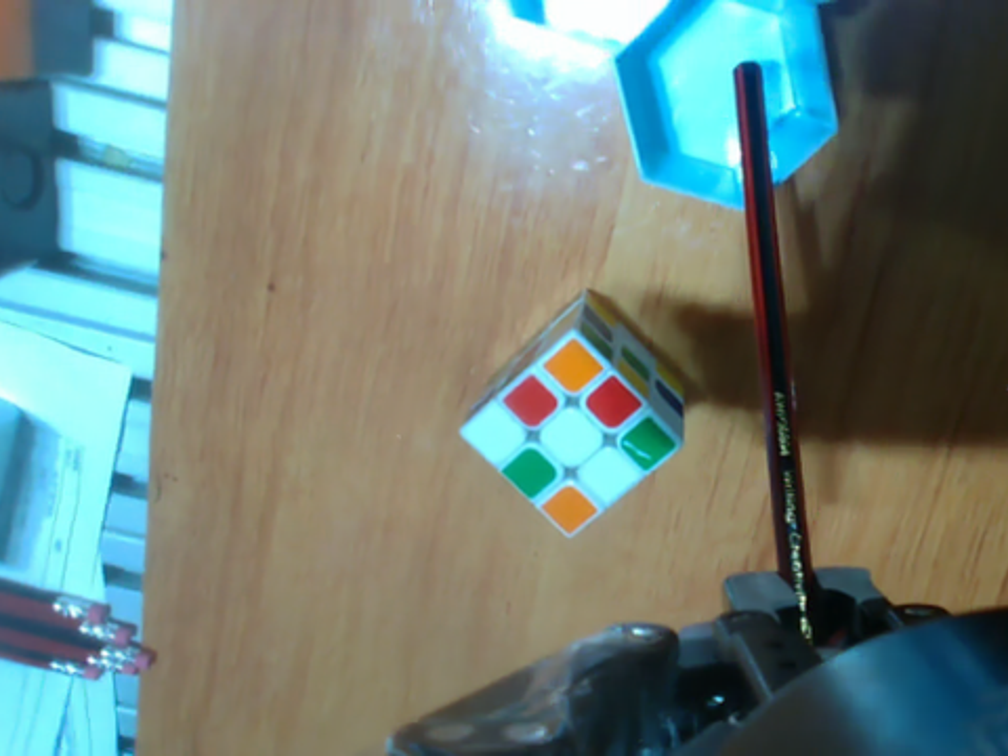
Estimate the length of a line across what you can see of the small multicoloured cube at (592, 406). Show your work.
Actual size ~ 6.9 cm
Endpoints: (513, 484), (649, 352)
Size in pixels = sqrt((649 - 513)**2 + (484 - 352)**2) = 190 px
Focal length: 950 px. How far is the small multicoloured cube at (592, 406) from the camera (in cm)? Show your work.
Distance = focal length * actual size / size in pixels = 950 * 6.9 / 190 = 34.5 cm
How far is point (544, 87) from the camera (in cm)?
33.4
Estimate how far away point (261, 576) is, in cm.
40.7
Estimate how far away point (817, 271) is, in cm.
35.2
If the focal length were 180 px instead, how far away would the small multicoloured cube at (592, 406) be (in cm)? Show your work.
Distance = focal length * actual size / size in pixels = 180 * 6.9 / 190 = 6.5 cm
